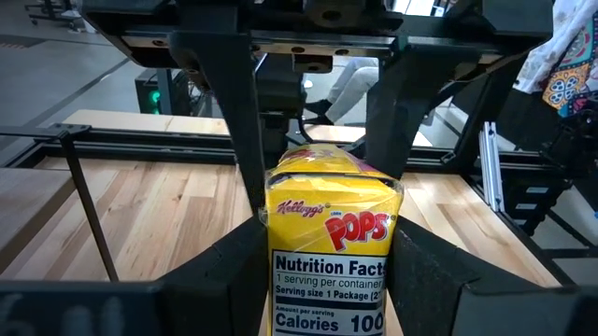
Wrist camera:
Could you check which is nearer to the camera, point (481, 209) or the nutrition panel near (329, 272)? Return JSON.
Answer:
{"value": "nutrition panel near (329, 272)"}
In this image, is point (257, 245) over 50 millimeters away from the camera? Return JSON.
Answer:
{"value": true}
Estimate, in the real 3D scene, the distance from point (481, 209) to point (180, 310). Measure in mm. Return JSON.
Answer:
{"value_mm": 556}
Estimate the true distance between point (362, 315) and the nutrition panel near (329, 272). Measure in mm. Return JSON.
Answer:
{"value_mm": 16}
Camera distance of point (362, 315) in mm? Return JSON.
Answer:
{"value_mm": 89}
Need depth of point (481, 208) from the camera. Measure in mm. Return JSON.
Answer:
{"value_mm": 499}
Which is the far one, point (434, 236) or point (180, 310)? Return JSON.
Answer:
{"value": "point (434, 236)"}
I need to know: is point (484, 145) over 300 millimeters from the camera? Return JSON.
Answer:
{"value": true}
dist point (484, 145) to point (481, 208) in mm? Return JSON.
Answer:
{"value_mm": 113}
